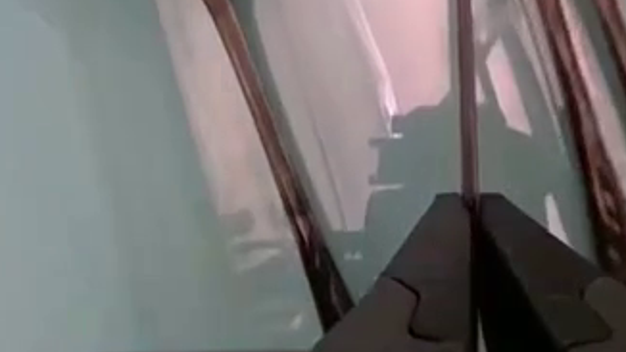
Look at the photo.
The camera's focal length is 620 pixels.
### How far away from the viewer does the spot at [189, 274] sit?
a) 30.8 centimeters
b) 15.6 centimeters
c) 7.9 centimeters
b) 15.6 centimeters

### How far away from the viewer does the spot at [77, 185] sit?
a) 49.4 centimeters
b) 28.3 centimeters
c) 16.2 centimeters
c) 16.2 centimeters

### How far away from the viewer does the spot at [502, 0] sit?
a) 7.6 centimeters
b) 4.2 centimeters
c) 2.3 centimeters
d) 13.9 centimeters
d) 13.9 centimeters

